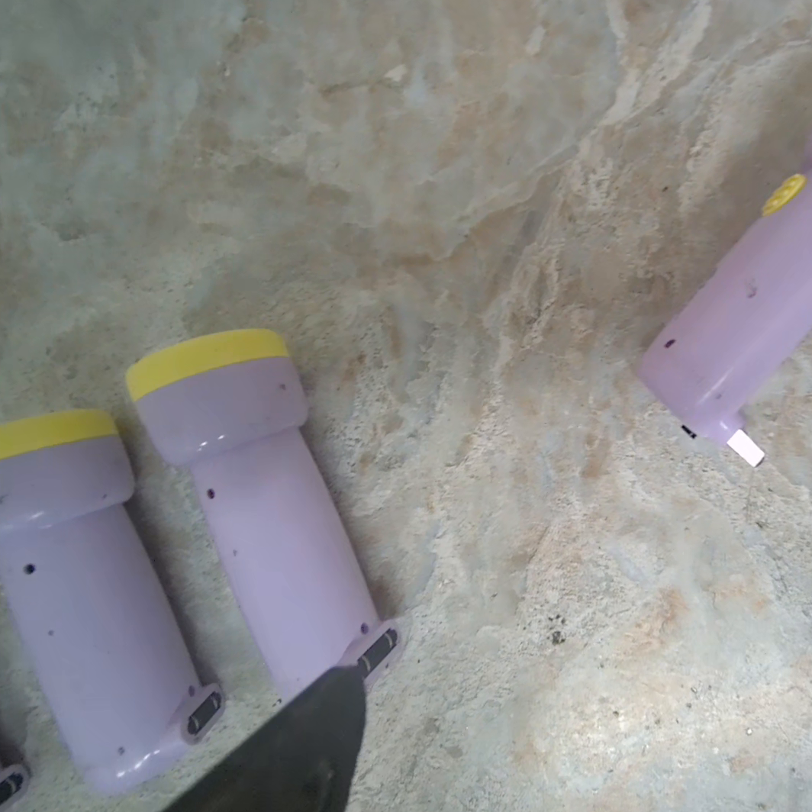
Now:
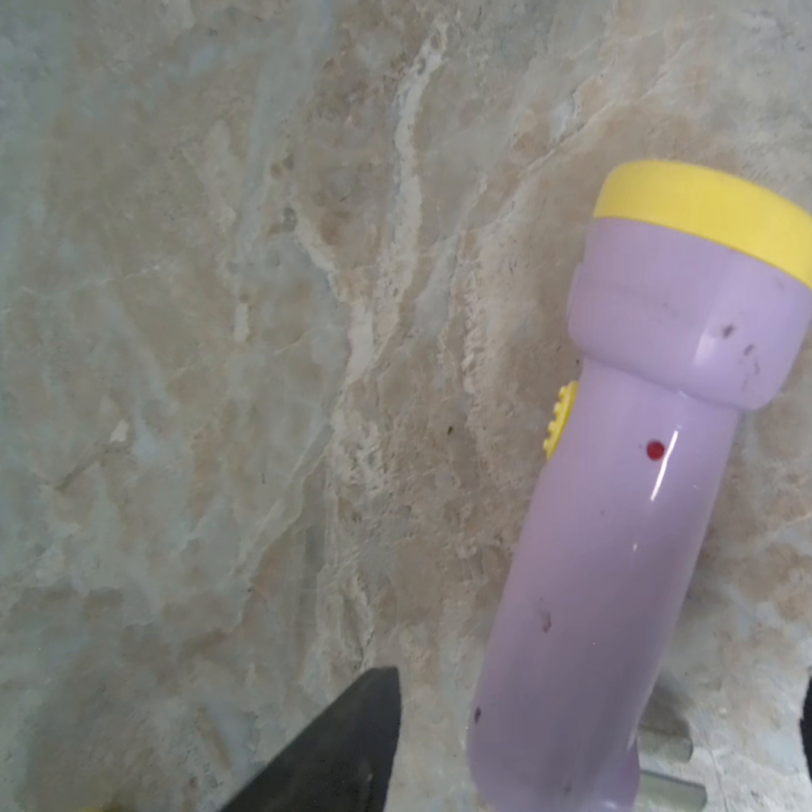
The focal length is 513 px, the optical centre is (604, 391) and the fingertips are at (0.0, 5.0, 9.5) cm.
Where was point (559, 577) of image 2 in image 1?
[769, 271]
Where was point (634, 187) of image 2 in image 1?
out of view
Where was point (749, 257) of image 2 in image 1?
out of view
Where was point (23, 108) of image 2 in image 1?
out of view
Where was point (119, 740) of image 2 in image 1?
[304, 305]
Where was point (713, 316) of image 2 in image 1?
out of view
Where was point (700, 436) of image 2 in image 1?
out of view
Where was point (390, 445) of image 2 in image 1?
[617, 180]
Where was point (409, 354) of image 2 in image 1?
[656, 125]
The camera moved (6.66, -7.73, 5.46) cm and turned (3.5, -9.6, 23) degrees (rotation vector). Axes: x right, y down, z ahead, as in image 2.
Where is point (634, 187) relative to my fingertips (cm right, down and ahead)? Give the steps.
Same point in image 1: out of view, so can't triangulate
Depth ≈ 9.2 cm
Right of the camera ≈ 0.6 cm
Down from the camera ≈ -3.5 cm
Offset = (right, down, depth) - fingertips = (0.6, -3.5, 9.2) - (0.0, 5.0, 9.5) = (0.6, -8.5, -0.3) cm
If I closed now, would that point be between the fingertips? no
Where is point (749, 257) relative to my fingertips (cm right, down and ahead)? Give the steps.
Same point in image 1: out of view, so can't triangulate
Depth ≈ 8.5 cm
Right of the camera = (x - centre x) · depth / focal length = (749 - 604) · 8.5 / 513 = 2.4 cm
Down from the camera = (y - centre y) · depth / focal length = (257 - 391) · 8.5 / 513 = -2.2 cm
Offset = (right, down, depth) - fingertips = (2.4, -2.2, 8.5) - (0.0, 5.0, 9.5) = (2.4, -7.2, -1.0) cm
If I closed now, would that point be between the fingertips? no
